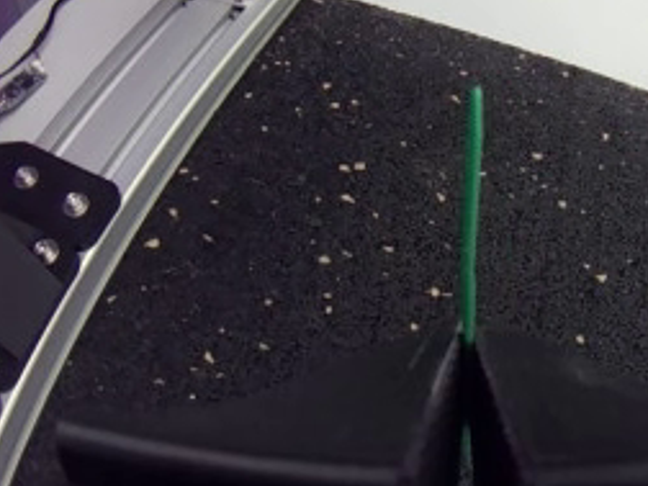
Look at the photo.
camera to pixel (423,153) distance pls -> 33.0 centimetres
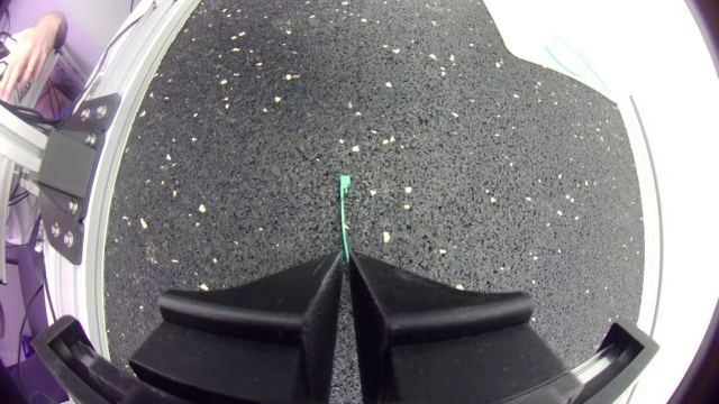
camera to pixel (420,194) distance pls -> 15.7 centimetres
